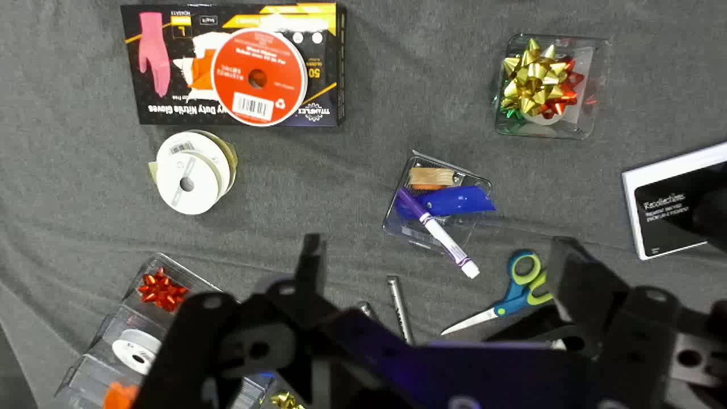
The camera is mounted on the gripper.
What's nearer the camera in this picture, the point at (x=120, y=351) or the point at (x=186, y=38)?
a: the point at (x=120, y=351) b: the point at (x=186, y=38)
b: the point at (x=186, y=38)
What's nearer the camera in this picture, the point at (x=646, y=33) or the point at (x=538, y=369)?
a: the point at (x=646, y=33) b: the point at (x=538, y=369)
b: the point at (x=538, y=369)
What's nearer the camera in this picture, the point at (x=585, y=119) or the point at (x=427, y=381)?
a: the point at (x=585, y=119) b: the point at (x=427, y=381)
b: the point at (x=427, y=381)
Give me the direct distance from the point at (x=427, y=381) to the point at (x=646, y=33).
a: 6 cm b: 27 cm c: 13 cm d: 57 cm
d: 57 cm
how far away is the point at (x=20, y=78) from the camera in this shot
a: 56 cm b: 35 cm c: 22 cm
a: 56 cm
